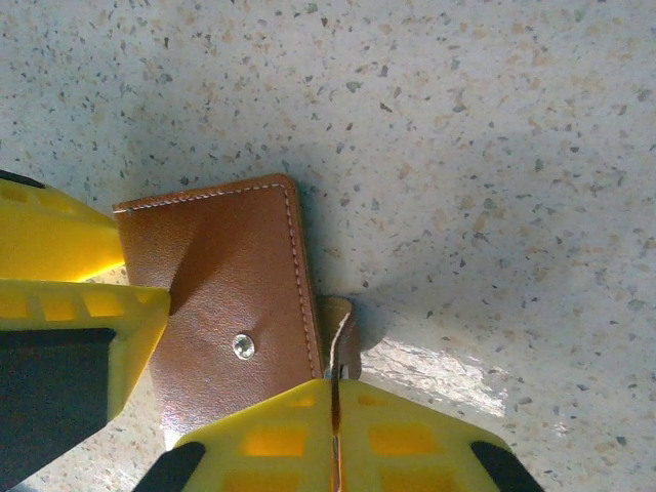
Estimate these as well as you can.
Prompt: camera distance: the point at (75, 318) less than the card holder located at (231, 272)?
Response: Yes.

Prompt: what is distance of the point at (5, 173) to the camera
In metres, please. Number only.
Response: 0.140

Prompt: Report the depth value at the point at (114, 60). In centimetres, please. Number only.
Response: 15.0

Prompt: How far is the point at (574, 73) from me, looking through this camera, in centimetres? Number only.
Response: 10.0

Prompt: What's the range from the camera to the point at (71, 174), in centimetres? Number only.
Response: 16.8

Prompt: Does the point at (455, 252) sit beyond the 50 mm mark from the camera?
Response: Yes.

